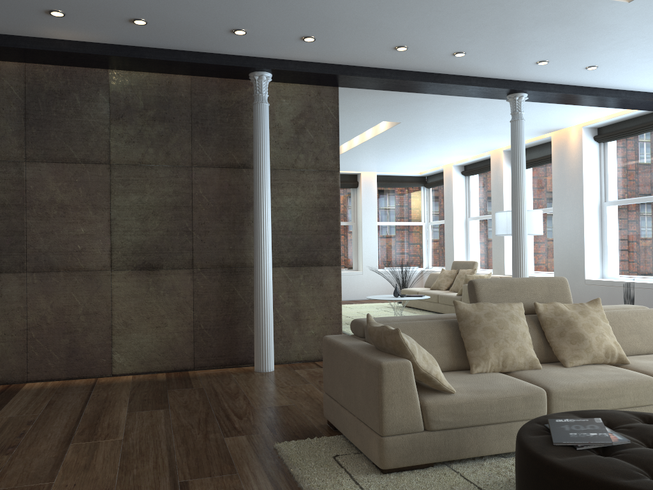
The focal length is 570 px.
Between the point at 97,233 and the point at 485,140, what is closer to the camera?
the point at 97,233

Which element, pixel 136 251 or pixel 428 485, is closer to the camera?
pixel 428 485

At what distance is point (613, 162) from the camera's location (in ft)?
28.0

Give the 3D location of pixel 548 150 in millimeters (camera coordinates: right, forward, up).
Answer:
(3844, 9810, 1643)

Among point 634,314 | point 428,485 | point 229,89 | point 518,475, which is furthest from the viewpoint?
point 229,89

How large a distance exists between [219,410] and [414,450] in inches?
69.2

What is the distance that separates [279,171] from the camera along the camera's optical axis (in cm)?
583

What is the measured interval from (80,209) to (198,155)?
121 cm

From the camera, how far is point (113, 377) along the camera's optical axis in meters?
5.31

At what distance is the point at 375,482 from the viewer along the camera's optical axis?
9.06 ft

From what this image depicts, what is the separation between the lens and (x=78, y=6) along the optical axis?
4.21 meters

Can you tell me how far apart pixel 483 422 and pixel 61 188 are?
422 centimetres

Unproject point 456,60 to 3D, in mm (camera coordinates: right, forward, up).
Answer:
(1276, 5533, 1800)

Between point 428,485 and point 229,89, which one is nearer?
point 428,485

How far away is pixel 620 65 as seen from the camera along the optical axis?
5.74 m

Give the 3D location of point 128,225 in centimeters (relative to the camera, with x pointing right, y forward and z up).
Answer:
(-189, 539, 19)

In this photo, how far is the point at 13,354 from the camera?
5077mm

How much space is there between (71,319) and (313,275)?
7.74 feet

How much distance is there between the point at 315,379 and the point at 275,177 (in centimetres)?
209

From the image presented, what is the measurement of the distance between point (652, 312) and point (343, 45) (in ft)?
10.9

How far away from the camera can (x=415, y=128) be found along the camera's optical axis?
8569 mm

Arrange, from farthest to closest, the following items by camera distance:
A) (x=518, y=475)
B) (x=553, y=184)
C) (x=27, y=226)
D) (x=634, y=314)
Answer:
(x=553, y=184) > (x=27, y=226) > (x=634, y=314) > (x=518, y=475)

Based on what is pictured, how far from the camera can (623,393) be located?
327cm
